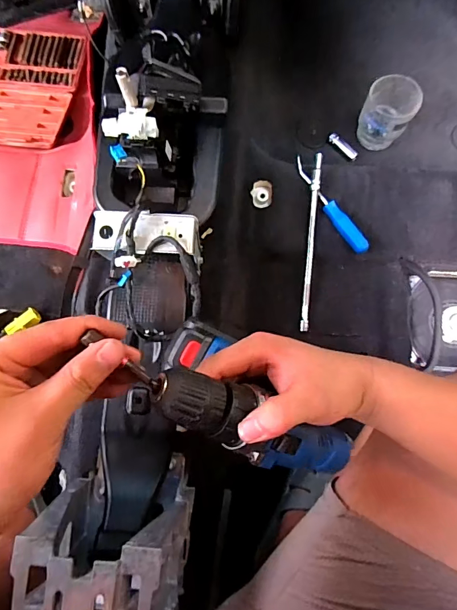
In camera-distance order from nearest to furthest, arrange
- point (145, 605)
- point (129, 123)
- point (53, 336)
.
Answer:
point (53, 336) < point (145, 605) < point (129, 123)

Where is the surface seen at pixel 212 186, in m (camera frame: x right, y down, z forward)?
(-0.024, -0.176, 0.577)

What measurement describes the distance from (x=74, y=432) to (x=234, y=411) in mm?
427

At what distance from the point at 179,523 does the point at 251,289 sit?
357mm

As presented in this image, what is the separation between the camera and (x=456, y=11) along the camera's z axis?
83.7 centimetres

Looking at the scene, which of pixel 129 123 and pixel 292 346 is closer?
pixel 292 346

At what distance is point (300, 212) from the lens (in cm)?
68.0

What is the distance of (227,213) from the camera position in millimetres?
646

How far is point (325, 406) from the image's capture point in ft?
0.951

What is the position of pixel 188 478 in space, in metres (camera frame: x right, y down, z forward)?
(-0.059, 0.254, 0.587)

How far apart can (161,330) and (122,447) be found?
0.164m

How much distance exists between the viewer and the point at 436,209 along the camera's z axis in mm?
682

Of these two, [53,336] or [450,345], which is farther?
[450,345]

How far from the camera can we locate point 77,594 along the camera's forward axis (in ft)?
1.266

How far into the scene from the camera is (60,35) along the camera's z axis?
79.7 cm

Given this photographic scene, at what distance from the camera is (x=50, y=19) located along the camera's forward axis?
2.724 ft

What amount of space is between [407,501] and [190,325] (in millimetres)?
285

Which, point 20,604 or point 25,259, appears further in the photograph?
point 25,259

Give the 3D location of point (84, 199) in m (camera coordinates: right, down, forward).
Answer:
(-0.252, -0.185, 0.674)

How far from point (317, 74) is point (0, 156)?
661 mm

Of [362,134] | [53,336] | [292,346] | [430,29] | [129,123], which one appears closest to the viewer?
[53,336]

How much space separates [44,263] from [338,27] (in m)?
0.794

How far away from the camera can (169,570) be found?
1.665 ft
